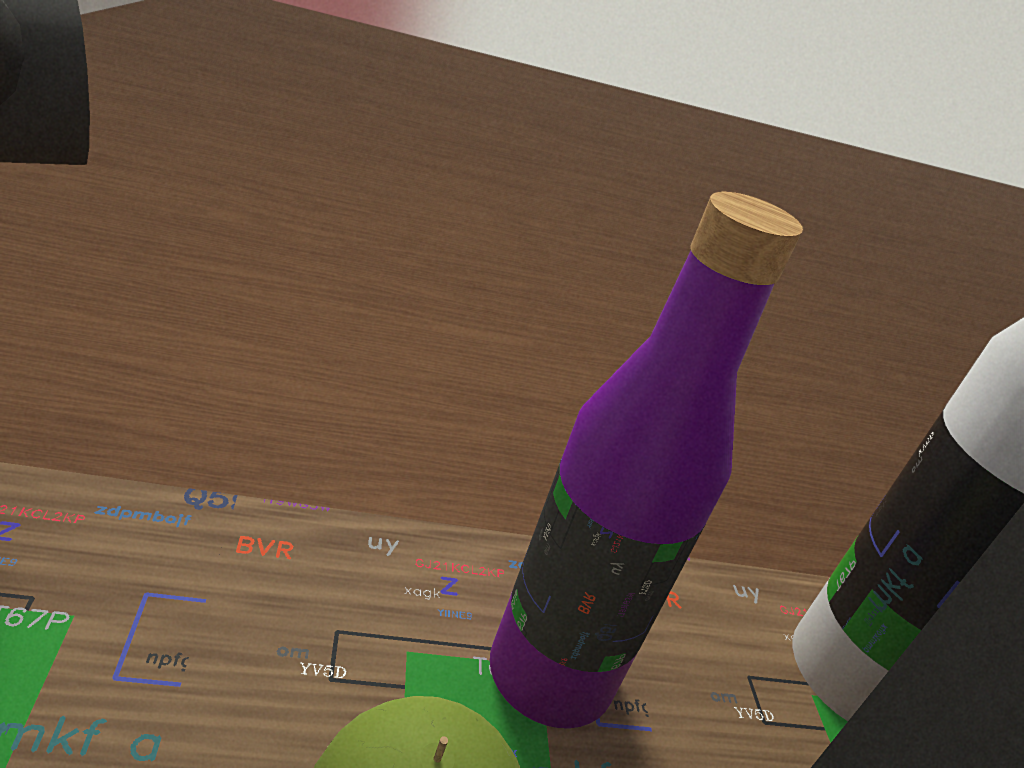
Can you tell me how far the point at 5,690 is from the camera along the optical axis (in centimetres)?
31.6

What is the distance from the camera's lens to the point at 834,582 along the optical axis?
1.352ft

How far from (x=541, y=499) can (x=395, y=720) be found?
4.320ft

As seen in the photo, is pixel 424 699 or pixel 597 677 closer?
pixel 424 699

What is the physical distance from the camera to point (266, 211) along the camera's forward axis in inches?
88.78

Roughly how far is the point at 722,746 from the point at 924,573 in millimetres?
117

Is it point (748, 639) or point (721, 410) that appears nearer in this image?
point (721, 410)

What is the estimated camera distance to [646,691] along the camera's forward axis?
0.390 meters

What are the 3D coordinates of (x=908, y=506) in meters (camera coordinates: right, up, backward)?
(0.173, -0.053, -0.366)

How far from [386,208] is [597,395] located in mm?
2254

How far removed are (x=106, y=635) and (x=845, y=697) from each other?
335 mm

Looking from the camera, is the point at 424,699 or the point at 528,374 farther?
the point at 528,374

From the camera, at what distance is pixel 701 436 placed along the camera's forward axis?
28.3 centimetres

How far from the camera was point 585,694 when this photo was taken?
35.0 centimetres

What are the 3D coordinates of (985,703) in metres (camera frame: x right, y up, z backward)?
(0.106, -0.072, -0.188)

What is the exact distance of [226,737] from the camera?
0.322 metres

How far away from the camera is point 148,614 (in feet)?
1.172

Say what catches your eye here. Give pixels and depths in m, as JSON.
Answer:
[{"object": "bottle", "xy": [639, 477], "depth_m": 0.286}]
